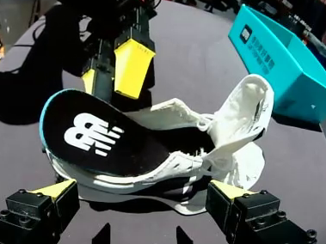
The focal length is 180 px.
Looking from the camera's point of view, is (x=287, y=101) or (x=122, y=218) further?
(x=287, y=101)

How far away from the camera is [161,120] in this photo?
181 mm

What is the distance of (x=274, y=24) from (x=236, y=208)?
28.97 inches

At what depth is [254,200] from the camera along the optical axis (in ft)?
0.236

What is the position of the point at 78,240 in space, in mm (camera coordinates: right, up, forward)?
(-96, -144, 165)

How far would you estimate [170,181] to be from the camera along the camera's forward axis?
0.530 feet

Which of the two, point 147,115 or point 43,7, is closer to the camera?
point 147,115

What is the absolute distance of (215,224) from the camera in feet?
0.728

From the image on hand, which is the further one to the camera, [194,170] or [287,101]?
[287,101]

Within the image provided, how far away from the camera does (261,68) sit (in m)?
0.417

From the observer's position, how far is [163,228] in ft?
0.669

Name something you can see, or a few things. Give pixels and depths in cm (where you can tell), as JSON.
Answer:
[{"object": "tongue", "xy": [248, 108], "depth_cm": 15.0}, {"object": "insole", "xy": [93, 139]}, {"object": "shoe", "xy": [200, 155]}]

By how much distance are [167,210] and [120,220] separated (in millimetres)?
61

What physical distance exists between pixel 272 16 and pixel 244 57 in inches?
136.17

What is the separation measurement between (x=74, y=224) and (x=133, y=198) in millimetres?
84

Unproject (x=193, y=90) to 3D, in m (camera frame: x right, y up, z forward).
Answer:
(0.063, 0.063, 0.361)

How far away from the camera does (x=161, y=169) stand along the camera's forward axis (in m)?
0.139

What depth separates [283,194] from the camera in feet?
0.911
